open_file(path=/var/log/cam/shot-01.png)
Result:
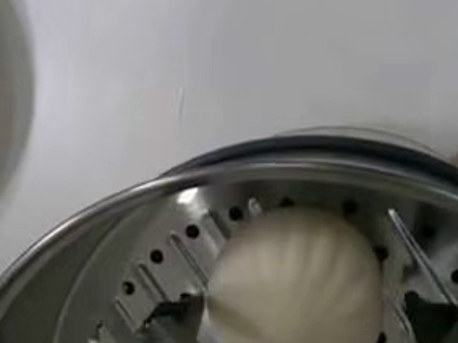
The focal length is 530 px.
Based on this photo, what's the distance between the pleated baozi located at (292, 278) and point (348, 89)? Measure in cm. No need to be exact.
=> 18 cm.
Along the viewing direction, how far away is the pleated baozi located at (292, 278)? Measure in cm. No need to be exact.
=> 23 cm.
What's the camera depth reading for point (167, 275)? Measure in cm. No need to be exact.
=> 27 cm.
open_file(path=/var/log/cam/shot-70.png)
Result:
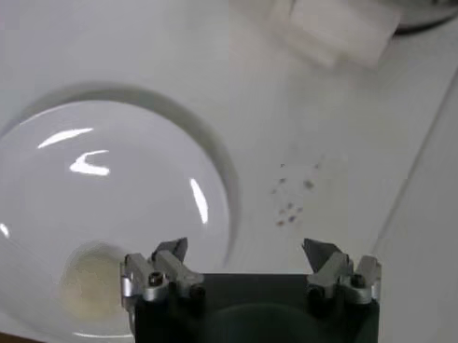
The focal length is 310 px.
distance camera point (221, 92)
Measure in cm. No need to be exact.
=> 41 cm.
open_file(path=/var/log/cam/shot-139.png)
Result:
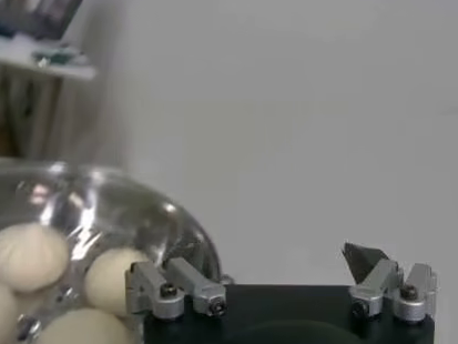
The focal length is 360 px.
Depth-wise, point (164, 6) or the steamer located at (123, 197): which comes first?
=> The steamer located at (123, 197).
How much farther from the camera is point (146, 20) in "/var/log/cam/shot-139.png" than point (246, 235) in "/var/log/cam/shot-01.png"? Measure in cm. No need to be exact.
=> 77 cm.
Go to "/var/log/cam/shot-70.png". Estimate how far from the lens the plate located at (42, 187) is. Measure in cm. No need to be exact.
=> 38 cm.
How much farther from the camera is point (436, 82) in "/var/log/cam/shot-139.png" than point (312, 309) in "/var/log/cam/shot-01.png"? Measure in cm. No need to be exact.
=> 15 cm.
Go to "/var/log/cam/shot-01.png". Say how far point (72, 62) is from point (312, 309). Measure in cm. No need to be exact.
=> 28 cm.
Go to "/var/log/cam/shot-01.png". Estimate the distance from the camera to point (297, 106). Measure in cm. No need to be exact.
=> 38 cm.
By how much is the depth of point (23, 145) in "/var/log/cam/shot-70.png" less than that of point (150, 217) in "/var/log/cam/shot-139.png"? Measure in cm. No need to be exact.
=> 11 cm.
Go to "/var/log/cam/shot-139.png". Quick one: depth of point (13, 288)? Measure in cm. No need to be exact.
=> 37 cm.
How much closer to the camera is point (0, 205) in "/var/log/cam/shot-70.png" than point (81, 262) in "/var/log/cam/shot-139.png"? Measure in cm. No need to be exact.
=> 6 cm.
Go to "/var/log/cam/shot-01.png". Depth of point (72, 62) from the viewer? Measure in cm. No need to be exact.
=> 41 cm.
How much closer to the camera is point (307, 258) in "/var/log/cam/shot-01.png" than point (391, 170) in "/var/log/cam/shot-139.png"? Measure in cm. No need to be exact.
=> 18 cm.
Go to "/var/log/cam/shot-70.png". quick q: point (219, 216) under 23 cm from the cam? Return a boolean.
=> False
